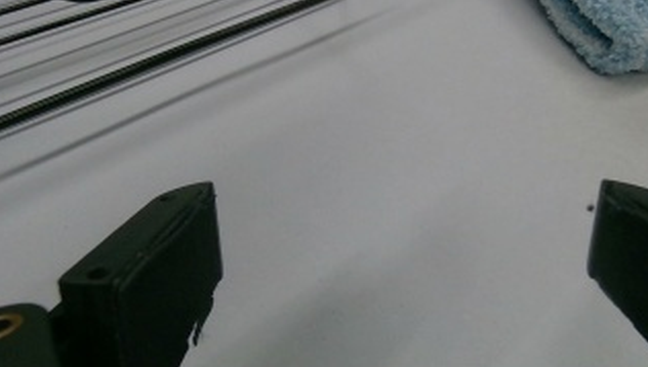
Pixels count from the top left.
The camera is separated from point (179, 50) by 21 centimetres.
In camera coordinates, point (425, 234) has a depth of 15 centimetres.
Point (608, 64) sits 20 centimetres from the camera.
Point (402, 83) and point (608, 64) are 10 centimetres apart.
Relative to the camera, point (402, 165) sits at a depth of 17 centimetres.
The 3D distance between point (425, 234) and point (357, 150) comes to 4 centimetres.
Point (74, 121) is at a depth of 19 centimetres.
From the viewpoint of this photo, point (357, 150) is 18 centimetres away.
